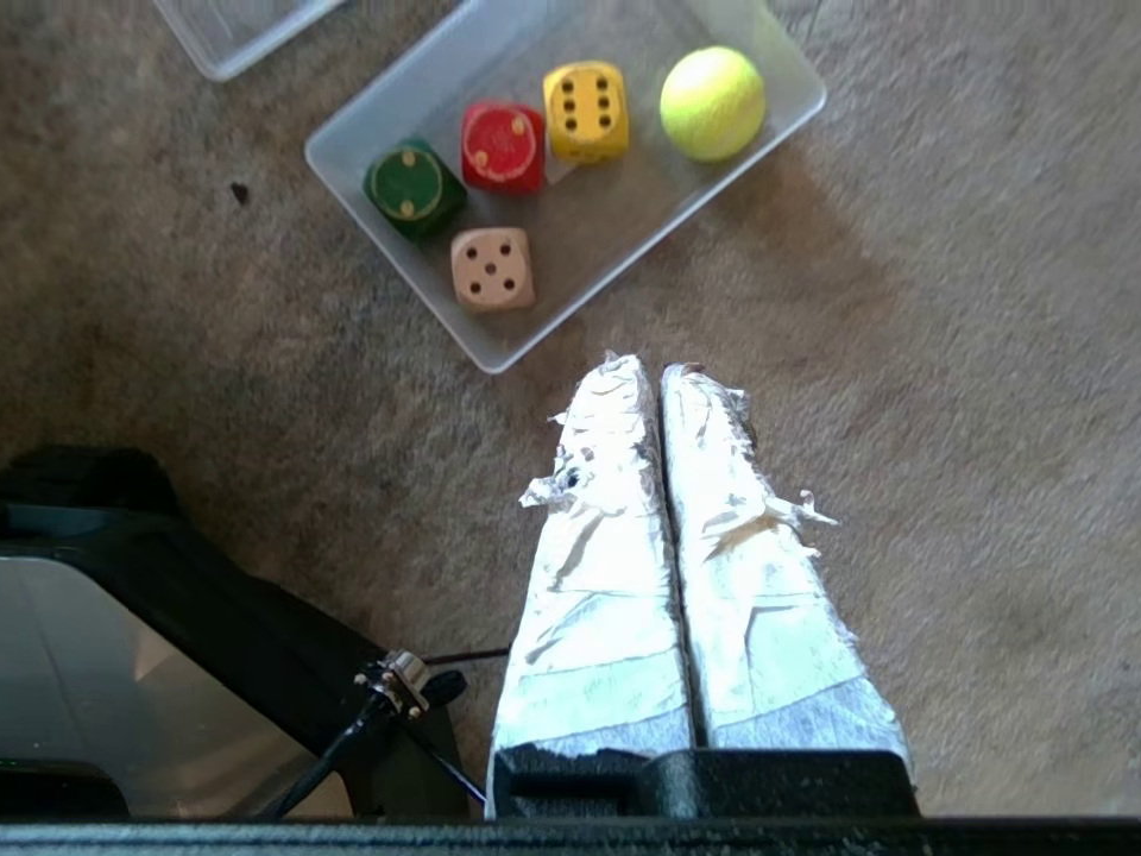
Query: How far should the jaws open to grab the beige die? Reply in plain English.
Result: In reality, the beige die is 0.05 meters wide.
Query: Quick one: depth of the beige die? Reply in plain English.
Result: In this image, the depth of the beige die is roughly 0.49 meters.
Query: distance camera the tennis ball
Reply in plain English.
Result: The tennis ball sits 0.47 meters from the camera.
